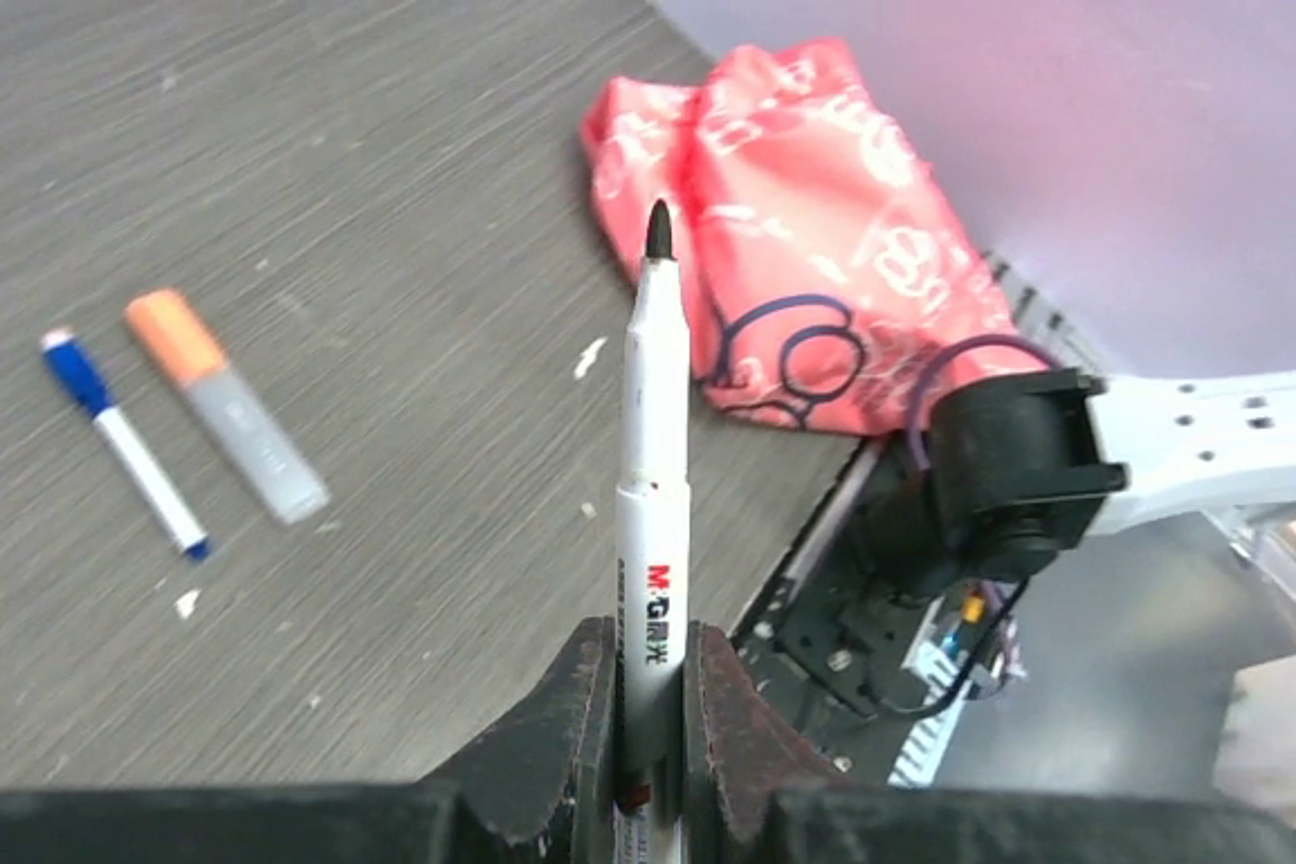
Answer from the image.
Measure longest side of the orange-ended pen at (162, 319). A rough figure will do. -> Looks like 12 centimetres.
